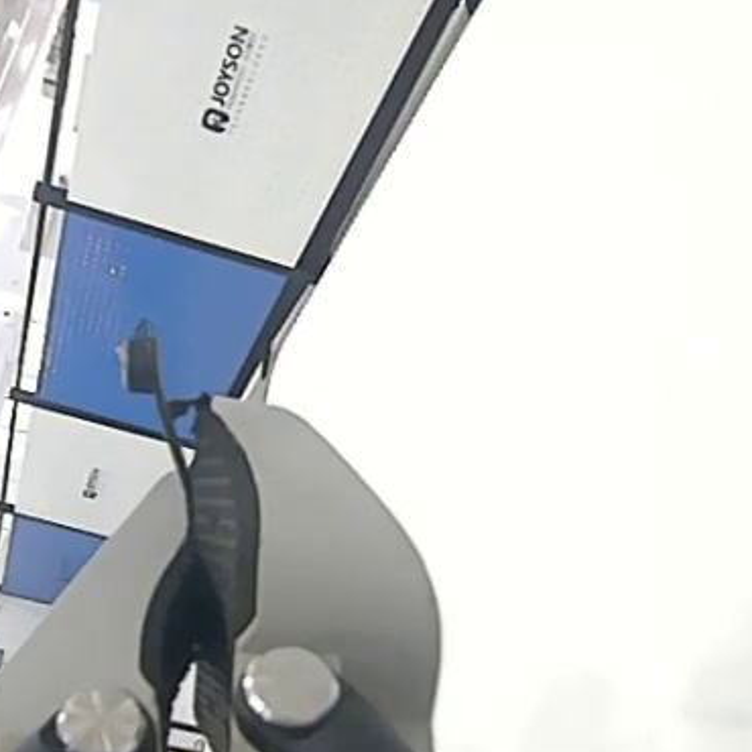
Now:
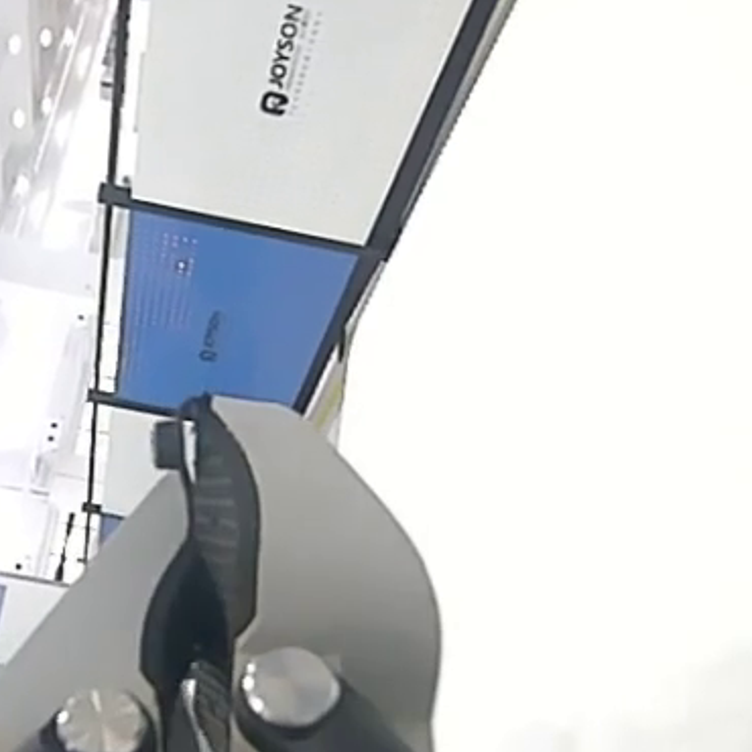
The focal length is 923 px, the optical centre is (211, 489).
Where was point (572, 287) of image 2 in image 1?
[492, 326]
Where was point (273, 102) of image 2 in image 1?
[214, 119]
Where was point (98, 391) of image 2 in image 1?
[20, 389]
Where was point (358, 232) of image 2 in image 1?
[289, 254]
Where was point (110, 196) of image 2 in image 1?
[46, 194]
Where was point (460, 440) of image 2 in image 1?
[376, 464]
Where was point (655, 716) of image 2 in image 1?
[545, 739]
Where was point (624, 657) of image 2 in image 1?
[520, 682]
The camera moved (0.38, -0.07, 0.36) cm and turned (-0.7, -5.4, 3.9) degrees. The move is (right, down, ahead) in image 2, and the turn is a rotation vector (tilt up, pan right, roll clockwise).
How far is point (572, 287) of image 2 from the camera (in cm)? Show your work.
In image 1: (492, 326)
Lens distortion: small
With the camera's turn undone = (492, 326) rotated by (0.7, 5.4, -3.9) degrees = (578, 286)
Parallax in x = 578 - 572 = 6 px, too small to triangulate
Depth by eye ~ 35.0 cm
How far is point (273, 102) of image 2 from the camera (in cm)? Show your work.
In image 1: (214, 119)
Lens distortion: small
With the camera's turn undone = (214, 119) rotated by (0.7, 5.4, -3.9) degrees = (276, 102)
Parallax in x = 276 - 273 = 3 px, too small to triangulate
Depth by eye ~ 286.4 cm
